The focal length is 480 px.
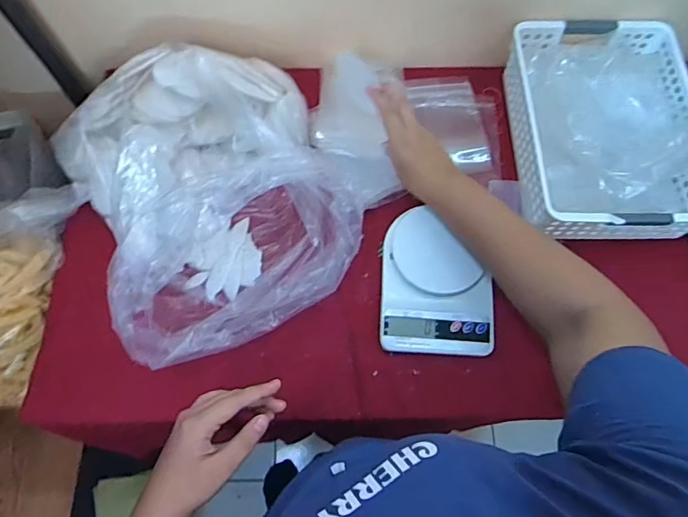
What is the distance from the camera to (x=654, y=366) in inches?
13.66

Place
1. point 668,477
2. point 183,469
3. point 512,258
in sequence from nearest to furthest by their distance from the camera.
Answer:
point 668,477 < point 183,469 < point 512,258

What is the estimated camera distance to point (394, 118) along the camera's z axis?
0.553 meters

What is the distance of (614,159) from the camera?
555 millimetres

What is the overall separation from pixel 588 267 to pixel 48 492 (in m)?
0.768

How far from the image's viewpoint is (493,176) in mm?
676

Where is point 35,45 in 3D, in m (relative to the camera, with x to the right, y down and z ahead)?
(-0.418, -0.288, 0.656)

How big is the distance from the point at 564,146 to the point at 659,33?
0.254 m

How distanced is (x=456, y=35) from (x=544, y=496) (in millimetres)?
635

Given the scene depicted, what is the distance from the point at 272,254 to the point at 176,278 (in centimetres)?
11.9

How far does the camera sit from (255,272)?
0.601 meters

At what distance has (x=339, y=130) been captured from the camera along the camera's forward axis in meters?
0.660

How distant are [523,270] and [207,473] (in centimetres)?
35.0

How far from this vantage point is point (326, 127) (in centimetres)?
66.6

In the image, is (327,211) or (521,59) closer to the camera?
(327,211)

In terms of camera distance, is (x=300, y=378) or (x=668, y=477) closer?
(x=668, y=477)

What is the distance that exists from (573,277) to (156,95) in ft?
1.697

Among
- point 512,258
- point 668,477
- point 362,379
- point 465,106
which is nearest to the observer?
point 668,477

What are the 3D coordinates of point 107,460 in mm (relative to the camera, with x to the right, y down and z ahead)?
(-353, 301, 724)

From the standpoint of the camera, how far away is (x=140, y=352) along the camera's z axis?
47.9cm

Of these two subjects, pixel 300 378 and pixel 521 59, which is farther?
pixel 521 59

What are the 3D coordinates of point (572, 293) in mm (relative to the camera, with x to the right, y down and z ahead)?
(217, 33, 459)

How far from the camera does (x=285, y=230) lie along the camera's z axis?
2.045 feet
